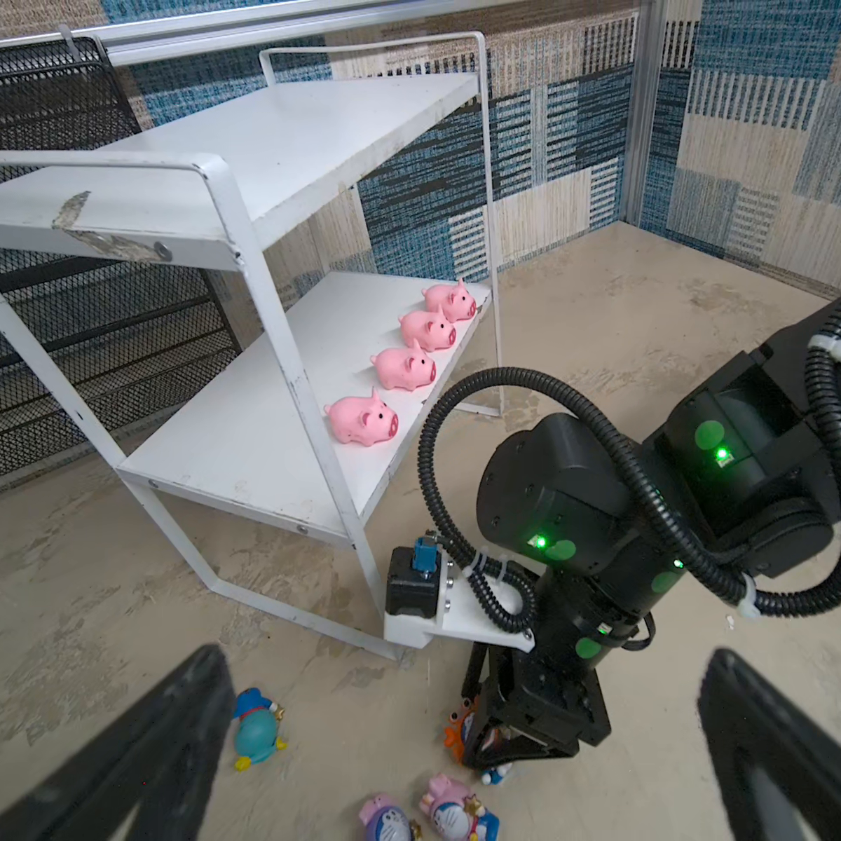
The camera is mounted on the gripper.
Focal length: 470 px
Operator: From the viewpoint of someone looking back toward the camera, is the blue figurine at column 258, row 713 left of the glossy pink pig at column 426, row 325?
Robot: No.
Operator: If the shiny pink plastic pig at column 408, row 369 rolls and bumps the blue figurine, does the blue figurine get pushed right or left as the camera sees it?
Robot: Left.
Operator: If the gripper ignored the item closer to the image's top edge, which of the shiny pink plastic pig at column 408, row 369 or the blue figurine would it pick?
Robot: The blue figurine.
